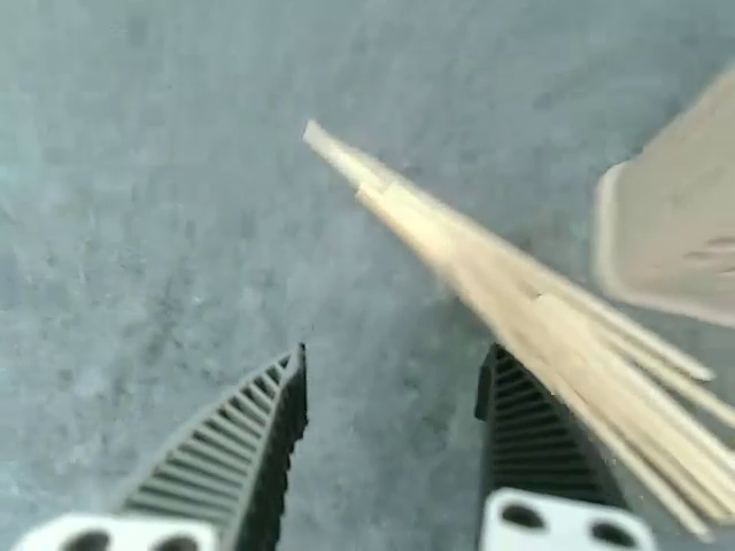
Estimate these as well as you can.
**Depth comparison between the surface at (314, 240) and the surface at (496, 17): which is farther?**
The surface at (496, 17)

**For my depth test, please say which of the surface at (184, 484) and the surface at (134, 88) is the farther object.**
The surface at (134, 88)

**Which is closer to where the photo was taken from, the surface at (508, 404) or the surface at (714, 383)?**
The surface at (508, 404)

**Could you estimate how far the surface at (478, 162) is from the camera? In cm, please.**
24.8 cm

